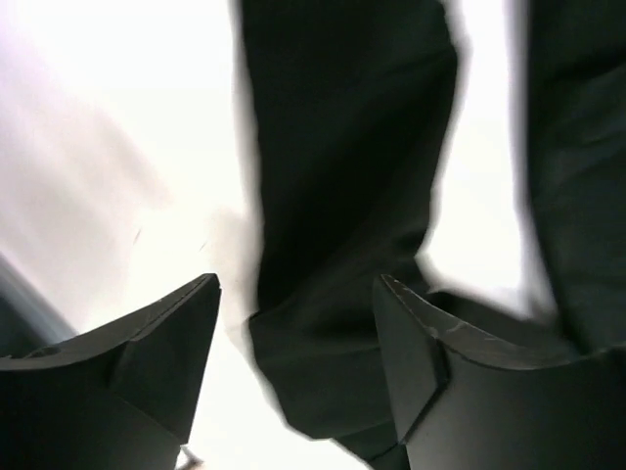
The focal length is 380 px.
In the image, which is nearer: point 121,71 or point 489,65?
point 121,71

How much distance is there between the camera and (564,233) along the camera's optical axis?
30.0cm

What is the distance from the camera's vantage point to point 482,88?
10.85 inches

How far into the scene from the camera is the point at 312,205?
0.241 m

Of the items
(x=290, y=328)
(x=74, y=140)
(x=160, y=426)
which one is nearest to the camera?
(x=160, y=426)

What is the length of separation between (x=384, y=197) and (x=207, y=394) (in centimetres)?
17.5

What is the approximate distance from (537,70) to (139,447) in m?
0.324

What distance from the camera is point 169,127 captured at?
0.214m

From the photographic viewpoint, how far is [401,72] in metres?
0.239

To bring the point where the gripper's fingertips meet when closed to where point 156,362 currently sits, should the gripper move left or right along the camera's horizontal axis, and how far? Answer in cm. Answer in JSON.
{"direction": "left", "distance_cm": 3.0}

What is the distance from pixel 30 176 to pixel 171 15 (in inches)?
4.47

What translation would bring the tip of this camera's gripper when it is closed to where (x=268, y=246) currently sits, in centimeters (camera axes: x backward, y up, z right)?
(-9.0, 1.3, -2.4)

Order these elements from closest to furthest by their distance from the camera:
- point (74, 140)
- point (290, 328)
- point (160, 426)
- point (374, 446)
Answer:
point (160, 426) < point (74, 140) < point (290, 328) < point (374, 446)

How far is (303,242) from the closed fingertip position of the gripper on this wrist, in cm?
9.6

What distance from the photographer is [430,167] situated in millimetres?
264

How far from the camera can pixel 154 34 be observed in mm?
204

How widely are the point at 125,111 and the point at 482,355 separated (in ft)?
0.692

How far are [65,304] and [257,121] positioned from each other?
5.94 inches

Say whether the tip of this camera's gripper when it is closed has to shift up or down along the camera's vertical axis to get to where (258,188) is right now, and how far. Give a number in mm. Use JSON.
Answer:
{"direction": "up", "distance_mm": 48}

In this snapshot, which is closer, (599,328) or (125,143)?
(125,143)

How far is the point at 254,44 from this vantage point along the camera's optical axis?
218 mm

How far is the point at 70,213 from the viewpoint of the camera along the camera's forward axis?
0.206 m

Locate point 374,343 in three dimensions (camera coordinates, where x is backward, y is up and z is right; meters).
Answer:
(-0.263, -0.071, 0.040)

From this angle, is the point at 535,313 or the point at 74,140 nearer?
the point at 74,140

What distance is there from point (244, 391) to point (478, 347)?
0.212 m

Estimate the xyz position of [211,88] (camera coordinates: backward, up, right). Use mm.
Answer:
(-217, 87, -59)

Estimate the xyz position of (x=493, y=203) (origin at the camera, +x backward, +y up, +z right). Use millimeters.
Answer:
(-298, 29, 139)
